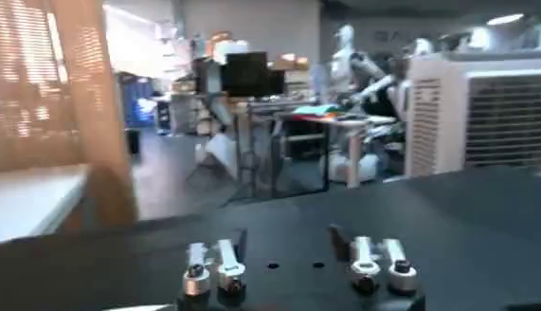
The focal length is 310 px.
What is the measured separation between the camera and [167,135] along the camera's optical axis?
21.352 ft

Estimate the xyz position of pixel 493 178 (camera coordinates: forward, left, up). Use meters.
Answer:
(0.764, -0.554, -0.058)

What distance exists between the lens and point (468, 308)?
35.2cm

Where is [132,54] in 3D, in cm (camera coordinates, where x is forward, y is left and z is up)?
(661.4, 290.5, 211.9)

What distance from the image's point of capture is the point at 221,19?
22.663ft

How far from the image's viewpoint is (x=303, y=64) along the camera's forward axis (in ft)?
24.274

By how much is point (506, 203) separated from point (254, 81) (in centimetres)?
193.5

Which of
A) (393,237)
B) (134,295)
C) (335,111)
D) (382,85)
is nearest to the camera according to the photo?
(134,295)

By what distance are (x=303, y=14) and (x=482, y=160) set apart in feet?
21.251

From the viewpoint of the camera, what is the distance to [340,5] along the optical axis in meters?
6.875

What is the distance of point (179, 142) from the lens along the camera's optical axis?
5.653 m

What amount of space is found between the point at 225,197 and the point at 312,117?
1.299 metres

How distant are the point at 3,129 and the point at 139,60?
20.339 feet

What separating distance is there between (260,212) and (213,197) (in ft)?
7.982

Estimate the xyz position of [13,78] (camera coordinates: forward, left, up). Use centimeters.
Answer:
(107.0, 87.1, 26.2)

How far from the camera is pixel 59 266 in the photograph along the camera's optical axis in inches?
18.56

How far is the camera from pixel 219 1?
6821 mm

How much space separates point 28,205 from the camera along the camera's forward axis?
2.381 ft

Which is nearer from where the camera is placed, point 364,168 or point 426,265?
point 426,265

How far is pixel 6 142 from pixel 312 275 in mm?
1202

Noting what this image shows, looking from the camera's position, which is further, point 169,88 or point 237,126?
point 169,88

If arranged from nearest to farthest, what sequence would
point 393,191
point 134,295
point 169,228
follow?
1. point 134,295
2. point 169,228
3. point 393,191

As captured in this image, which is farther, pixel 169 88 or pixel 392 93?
pixel 169 88
